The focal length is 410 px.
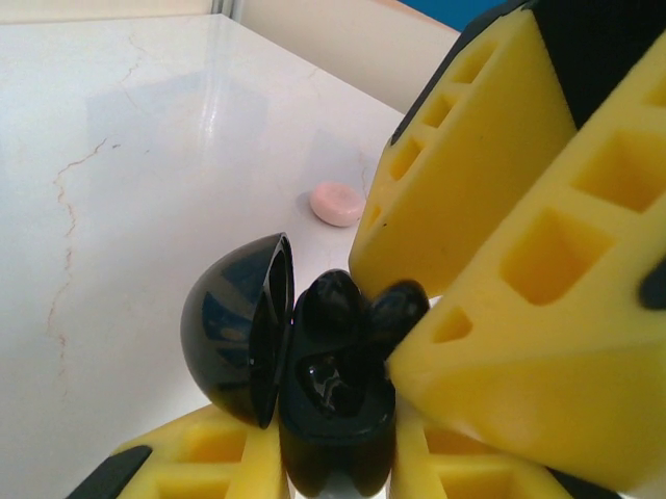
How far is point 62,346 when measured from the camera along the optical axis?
0.214 m

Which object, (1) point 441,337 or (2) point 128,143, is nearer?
(1) point 441,337

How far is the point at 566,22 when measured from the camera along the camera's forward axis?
0.249 feet

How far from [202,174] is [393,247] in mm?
307

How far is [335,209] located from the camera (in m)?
0.356

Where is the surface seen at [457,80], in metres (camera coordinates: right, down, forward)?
(0.027, -0.037, 0.090)

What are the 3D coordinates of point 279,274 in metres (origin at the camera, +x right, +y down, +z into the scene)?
(-0.012, 0.006, 0.088)

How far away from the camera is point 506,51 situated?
0.076m

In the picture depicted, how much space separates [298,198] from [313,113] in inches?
7.56

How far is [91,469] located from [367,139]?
1.458ft

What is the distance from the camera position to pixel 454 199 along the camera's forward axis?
0.085 m

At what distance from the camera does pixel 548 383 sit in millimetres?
40

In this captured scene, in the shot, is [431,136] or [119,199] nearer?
[431,136]

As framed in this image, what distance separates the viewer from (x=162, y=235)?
0.959ft

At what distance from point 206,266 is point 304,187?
0.146 m

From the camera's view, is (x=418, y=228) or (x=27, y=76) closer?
(x=418, y=228)

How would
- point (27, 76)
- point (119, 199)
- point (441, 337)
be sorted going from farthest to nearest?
point (27, 76) → point (119, 199) → point (441, 337)

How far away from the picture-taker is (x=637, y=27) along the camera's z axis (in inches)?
3.07

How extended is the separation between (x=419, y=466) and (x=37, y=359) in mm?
220

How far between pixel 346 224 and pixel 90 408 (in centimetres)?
23.3

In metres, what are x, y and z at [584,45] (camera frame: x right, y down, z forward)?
(0.048, -0.039, 0.078)

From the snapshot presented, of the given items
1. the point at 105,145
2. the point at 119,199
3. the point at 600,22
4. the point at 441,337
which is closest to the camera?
the point at 441,337

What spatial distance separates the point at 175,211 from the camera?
314 millimetres
